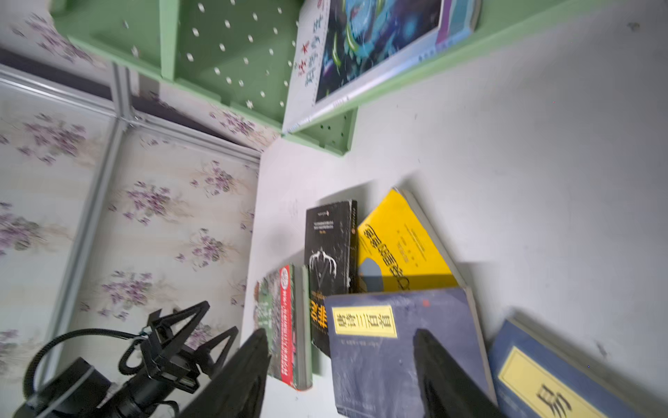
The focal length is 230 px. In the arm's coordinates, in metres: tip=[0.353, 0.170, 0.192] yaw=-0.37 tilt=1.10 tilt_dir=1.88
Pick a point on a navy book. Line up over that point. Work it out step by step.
Navy book: at (543, 388)
Spot straight below the gripper: (503, 313)
Error right in the image ≈ 0.021 m
Error up in the image ≈ -0.044 m
Image right, in the arm's axes = (cos(yaw), sin(yaw)) = (cos(-0.37), sin(-0.37)) = (0.932, -0.362)
Image up, in the arm's axes = (-sin(yaw), cos(yaw)) = (0.362, 0.932)
Move = error right × image right + error up × image up = 0.021 × (0.932, -0.362) + (-0.044) × (0.362, 0.932) = (0.004, -0.049) m
New position = tip + move = (0.353, 0.170) + (0.004, -0.049) = (0.357, 0.121) m
Length of the move = √(0.004² + (-0.049)²) = 0.049 m
Lined up already (within 0.02 m)? 0.049 ≥ 0.02, so no
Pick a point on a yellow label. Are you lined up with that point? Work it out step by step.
Yellow label: at (370, 321)
Spot straight below the gripper: (503, 313)
Error right in the image ≈ -0.126 m
Error up in the image ≈ -0.015 m
Image right, in the arm's axes = (cos(yaw), sin(yaw)) = (cos(-0.37), sin(-0.37)) = (0.932, -0.362)
Image up, in the arm's axes = (-sin(yaw), cos(yaw)) = (0.362, 0.932)
Move = error right × image right + error up × image up = -0.126 × (0.932, -0.362) + (-0.015) × (0.362, 0.932) = (-0.123, 0.032) m
New position = tip + move = (0.353, 0.170) + (-0.123, 0.032) = (0.230, 0.202) m
Length of the move = √((-0.123)² + 0.032²) = 0.127 m
Lined up (within 0.02 m)? 0.127 ≥ 0.02, so no
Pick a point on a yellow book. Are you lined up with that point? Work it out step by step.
Yellow book: at (404, 260)
Spot straight below the gripper: (503, 313)
Error right in the image ≈ -0.087 m
Error up in the image ≈ 0.049 m
Image right, in the arm's axes = (cos(yaw), sin(yaw)) = (cos(-0.37), sin(-0.37)) = (0.932, -0.362)
Image up, in the arm's axes = (-sin(yaw), cos(yaw)) = (0.362, 0.932)
Move = error right × image right + error up × image up = -0.087 × (0.932, -0.362) + 0.049 × (0.362, 0.932) = (-0.063, 0.077) m
New position = tip + move = (0.353, 0.170) + (-0.063, 0.077) = (0.290, 0.247) m
Length of the move = √((-0.063)² + 0.077²) = 0.099 m
Lined up (within 0.02 m)? 0.099 ≥ 0.02, so no
